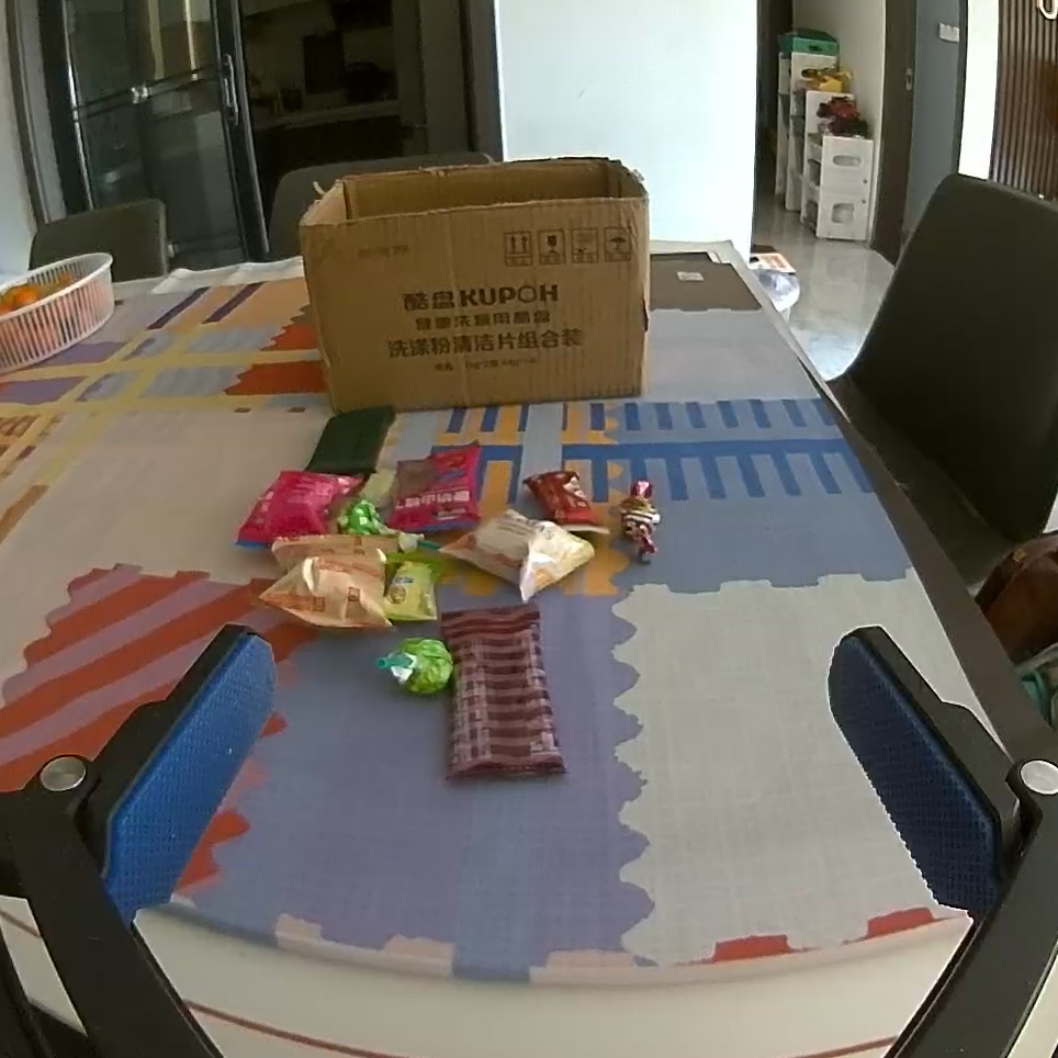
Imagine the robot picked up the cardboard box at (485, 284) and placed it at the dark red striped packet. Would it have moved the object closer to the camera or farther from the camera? closer
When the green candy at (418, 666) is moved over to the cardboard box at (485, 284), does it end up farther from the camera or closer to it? farther
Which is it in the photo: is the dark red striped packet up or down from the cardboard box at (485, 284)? down
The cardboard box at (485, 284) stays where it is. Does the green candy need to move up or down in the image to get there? up
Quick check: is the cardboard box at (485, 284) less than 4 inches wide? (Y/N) N
